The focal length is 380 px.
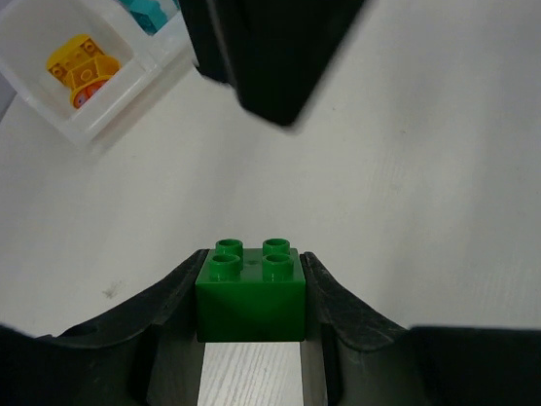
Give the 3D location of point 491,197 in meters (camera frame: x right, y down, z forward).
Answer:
(0.176, -0.005, 0.301)

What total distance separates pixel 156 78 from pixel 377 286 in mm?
312

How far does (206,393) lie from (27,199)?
0.962 feet

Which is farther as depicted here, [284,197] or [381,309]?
[284,197]

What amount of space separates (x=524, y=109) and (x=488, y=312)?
174mm

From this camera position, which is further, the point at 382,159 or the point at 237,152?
the point at 237,152

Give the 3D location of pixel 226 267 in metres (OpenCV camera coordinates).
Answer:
(-0.012, 0.018, 0.106)

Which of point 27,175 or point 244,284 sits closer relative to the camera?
point 244,284

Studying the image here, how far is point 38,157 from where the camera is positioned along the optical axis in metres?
0.434

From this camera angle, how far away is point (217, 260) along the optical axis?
113 millimetres

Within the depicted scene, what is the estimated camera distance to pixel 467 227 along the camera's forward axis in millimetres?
298

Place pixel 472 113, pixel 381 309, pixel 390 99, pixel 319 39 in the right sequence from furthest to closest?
pixel 390 99 > pixel 472 113 > pixel 381 309 > pixel 319 39

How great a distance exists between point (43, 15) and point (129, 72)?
0.486ft

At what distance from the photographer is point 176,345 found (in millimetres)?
92

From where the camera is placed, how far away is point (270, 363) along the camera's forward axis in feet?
0.966

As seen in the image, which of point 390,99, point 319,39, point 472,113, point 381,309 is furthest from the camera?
point 390,99

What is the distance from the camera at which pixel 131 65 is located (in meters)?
0.385

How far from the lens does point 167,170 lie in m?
0.383

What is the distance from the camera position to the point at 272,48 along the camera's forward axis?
78 millimetres

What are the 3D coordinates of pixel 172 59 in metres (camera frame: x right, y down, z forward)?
(-0.106, -0.154, 0.414)

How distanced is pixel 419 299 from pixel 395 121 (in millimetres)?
158

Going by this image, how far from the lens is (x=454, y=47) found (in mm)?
358

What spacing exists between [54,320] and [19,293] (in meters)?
0.055
